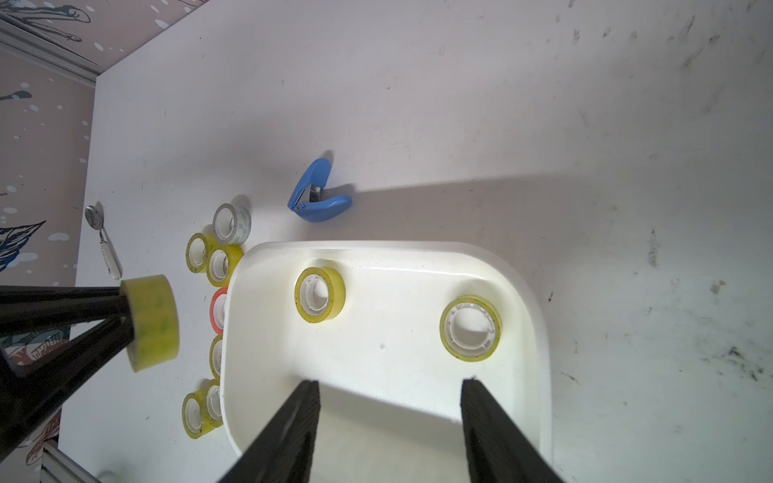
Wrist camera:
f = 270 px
Question: L/R offset to the blue punch from the tips? Use a full sentence.
Answer: The left/right gap between the gripper fingers and the blue punch measures 7.0 cm to the left.

Question: How far in the gripper's pointing direction does the blue punch lie beyond the fingertips? Use a full sentence.
Answer: The gripper's remaining advance to be level with the blue punch is 18.1 cm.

